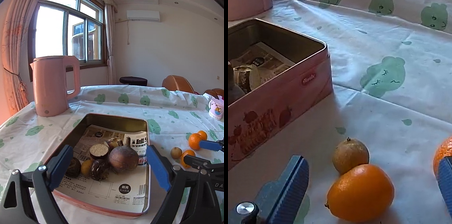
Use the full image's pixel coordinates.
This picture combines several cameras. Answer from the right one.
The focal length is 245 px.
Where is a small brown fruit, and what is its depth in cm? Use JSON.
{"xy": [351, 155], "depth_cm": 15.5}
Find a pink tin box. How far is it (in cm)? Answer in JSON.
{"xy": [273, 116], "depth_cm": 18.4}
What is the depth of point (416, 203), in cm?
14.7
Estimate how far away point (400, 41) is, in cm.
32.1
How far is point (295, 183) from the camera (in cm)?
9.6
